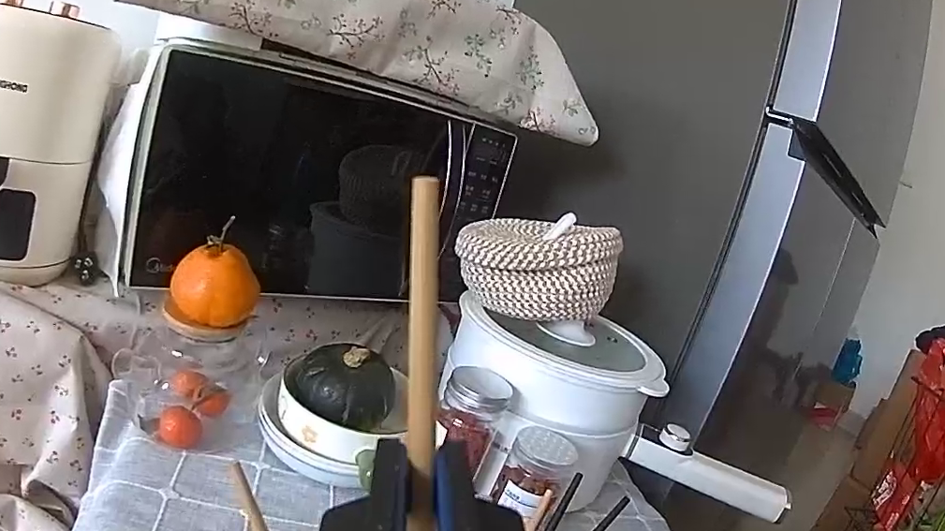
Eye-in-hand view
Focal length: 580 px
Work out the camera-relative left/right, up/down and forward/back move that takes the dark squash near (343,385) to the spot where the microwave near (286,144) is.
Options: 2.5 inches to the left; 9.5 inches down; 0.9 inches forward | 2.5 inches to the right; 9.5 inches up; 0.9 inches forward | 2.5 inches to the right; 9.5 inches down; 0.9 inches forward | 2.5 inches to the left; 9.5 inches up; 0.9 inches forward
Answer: 2.5 inches to the left; 9.5 inches up; 0.9 inches forward
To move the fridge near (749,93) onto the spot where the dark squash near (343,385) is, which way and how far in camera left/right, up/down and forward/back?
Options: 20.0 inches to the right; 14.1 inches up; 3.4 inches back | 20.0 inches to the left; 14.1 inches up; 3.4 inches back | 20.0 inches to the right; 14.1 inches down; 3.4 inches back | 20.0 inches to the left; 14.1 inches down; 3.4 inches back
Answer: 20.0 inches to the left; 14.1 inches down; 3.4 inches back
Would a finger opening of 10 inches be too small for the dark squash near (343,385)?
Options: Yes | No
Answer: No
